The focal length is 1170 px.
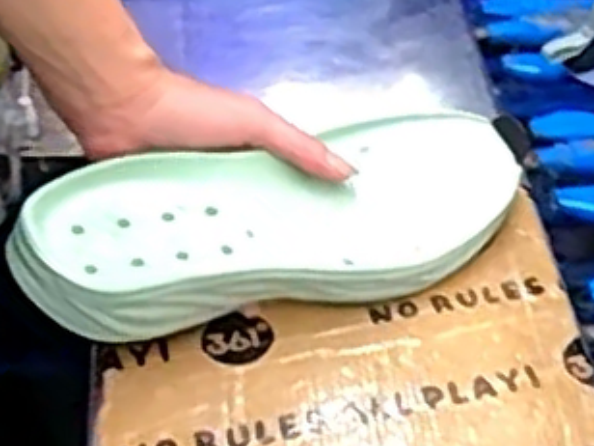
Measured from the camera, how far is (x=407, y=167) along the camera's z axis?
615mm

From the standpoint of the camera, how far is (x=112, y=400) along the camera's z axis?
543mm

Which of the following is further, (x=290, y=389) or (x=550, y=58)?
(x=550, y=58)

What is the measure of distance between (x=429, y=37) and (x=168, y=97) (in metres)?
0.24

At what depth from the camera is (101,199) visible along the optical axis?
560mm

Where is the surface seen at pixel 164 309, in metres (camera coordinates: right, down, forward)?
(-0.059, 0.039, 0.530)

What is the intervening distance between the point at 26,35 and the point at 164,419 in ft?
0.60

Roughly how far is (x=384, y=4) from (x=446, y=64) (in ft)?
0.23

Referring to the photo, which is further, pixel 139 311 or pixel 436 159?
pixel 436 159

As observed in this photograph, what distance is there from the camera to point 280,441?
20.55 inches

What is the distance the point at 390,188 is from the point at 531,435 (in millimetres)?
152

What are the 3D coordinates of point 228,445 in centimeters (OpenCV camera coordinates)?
(-3.0, 9.7, 52.2)

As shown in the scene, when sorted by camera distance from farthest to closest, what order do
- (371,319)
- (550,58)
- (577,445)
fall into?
(550,58), (371,319), (577,445)

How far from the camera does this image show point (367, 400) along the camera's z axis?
53.9 cm

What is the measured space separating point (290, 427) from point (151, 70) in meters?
0.18

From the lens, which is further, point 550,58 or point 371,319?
point 550,58

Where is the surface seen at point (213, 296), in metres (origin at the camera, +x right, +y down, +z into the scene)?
(-0.038, 0.033, 0.538)

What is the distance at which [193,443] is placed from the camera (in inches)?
20.61

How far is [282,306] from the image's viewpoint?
575 mm

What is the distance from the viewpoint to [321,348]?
565mm

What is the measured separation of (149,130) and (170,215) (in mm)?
42

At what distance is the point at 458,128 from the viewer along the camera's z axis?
62.1 centimetres

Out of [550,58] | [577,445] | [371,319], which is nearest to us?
[577,445]
